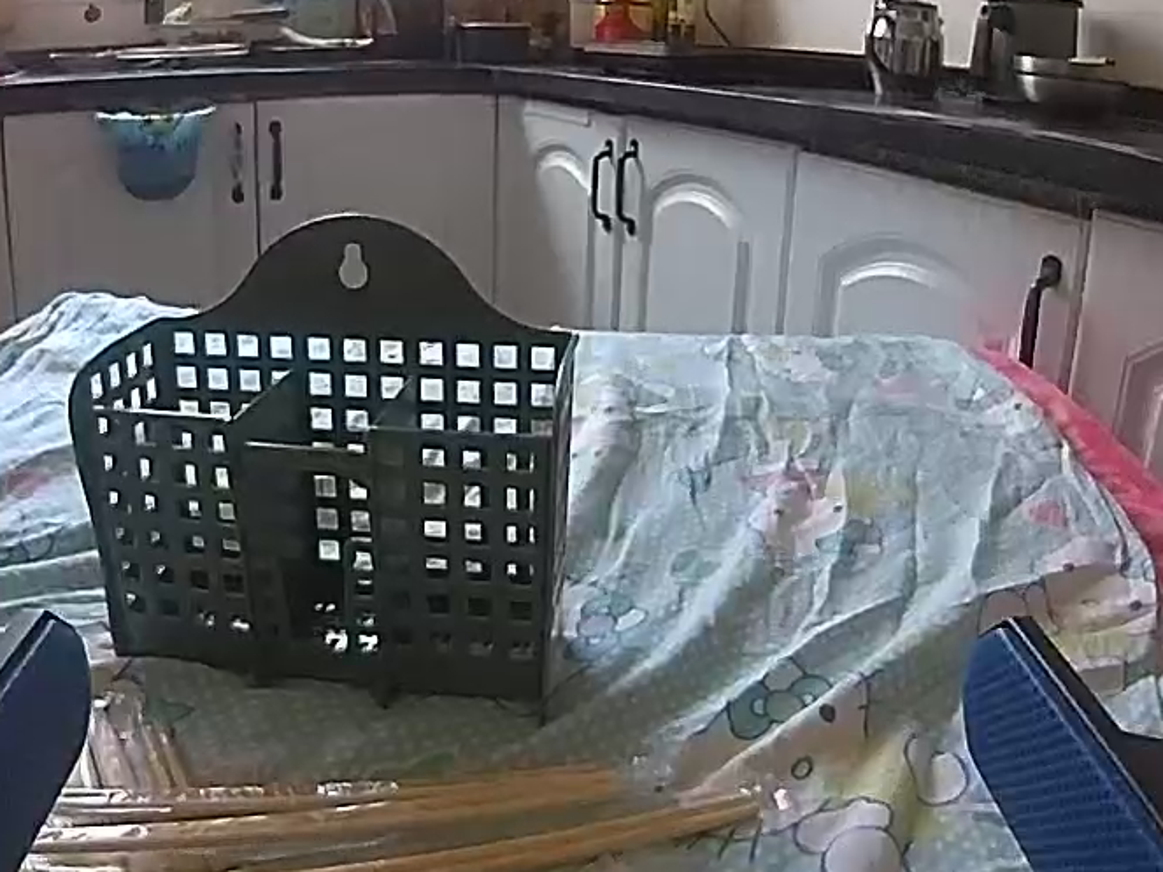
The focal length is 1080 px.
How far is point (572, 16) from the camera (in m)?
2.115
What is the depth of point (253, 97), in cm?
163.3
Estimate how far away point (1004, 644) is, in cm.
10.0
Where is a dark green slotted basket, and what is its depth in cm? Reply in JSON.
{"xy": [328, 464], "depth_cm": 35.2}
